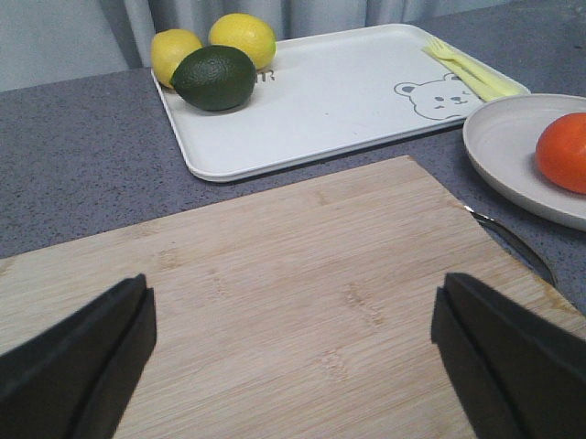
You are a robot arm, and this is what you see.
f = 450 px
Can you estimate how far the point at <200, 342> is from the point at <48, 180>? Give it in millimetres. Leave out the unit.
229
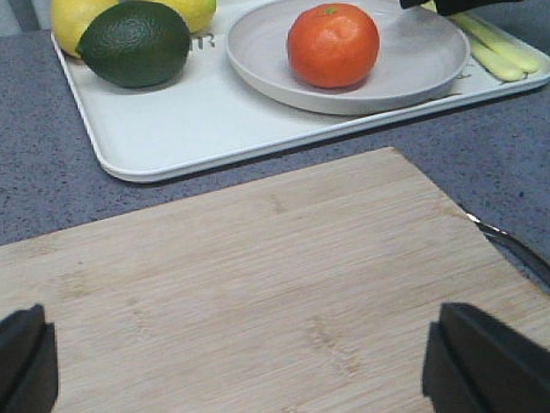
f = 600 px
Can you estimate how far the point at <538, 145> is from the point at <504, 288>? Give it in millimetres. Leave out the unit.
166
